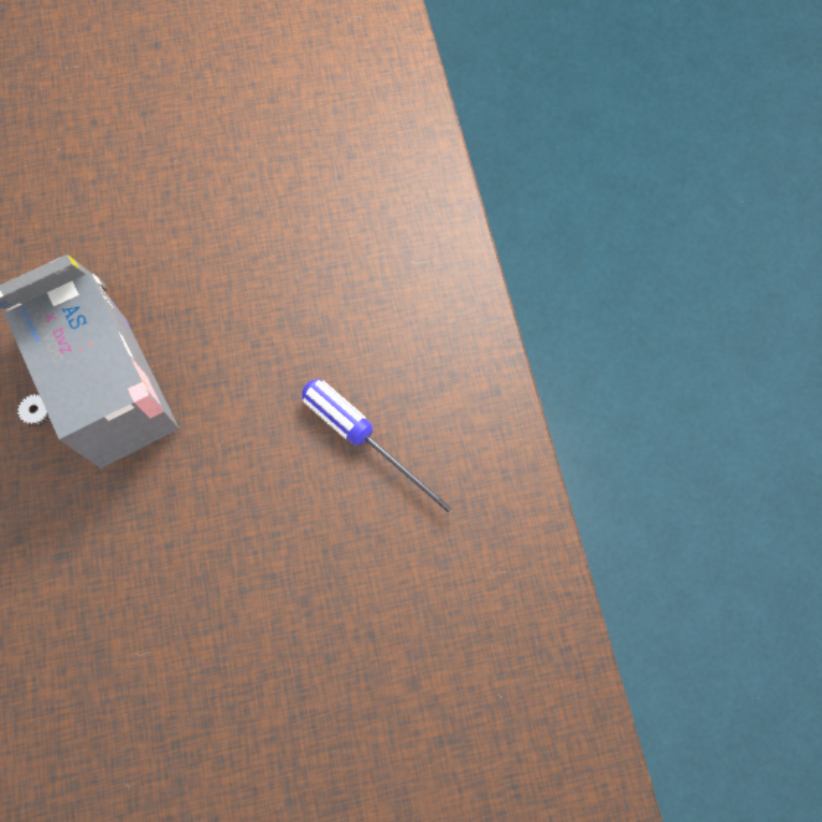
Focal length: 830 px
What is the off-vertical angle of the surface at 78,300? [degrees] around 90°
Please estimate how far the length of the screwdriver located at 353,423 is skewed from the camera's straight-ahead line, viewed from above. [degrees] around 48°
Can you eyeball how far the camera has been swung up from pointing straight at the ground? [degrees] around 18°
